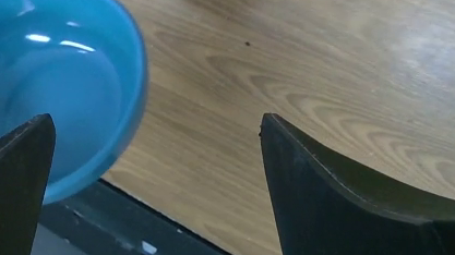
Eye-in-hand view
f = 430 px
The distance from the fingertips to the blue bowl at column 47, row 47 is 12 centimeters.
